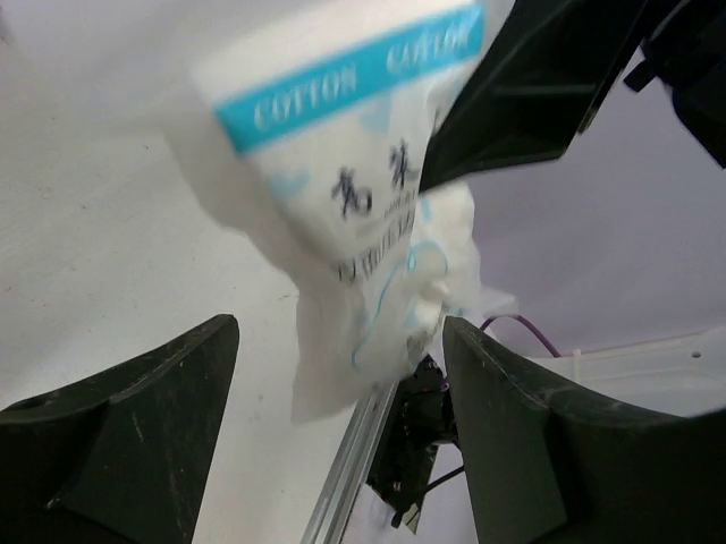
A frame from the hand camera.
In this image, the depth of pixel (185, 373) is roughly 11 cm.
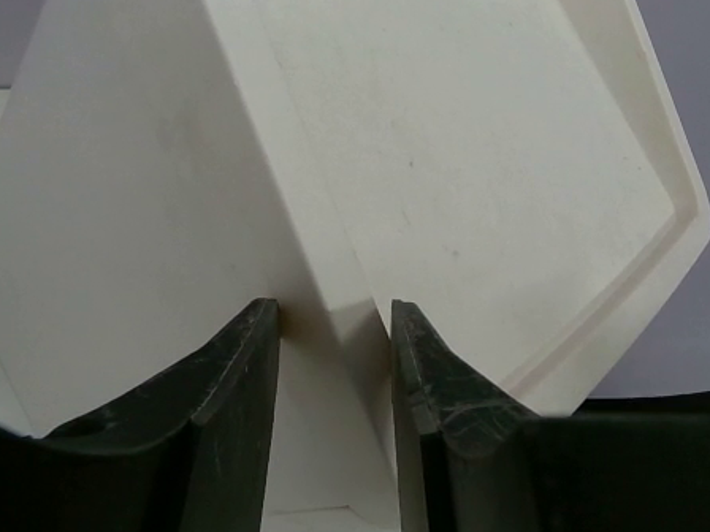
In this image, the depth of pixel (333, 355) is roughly 13 cm.
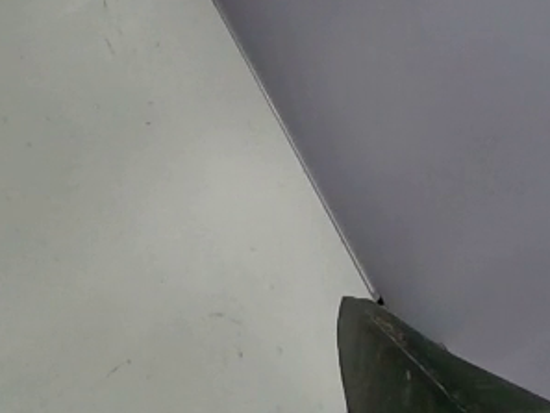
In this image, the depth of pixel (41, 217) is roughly 45 cm.
